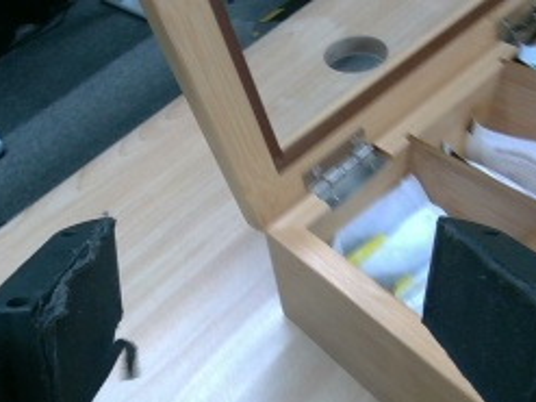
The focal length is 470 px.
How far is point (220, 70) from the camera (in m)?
0.161
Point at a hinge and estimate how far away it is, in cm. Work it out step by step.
Position in the image: (333, 179)
Endpoints: (332, 155), (358, 187)
Span in pixels = sqrt((358 - 332)^2 + (187 - 155)^2) = 41 px
Real span: about 1.8 cm
Depth = focal length * real span / span in pixels = 470 * 1.8 / 41 = 20.6 cm
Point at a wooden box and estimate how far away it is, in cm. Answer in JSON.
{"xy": [283, 98], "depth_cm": 36.0}
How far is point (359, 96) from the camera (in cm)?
21.0
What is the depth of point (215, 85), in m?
0.163
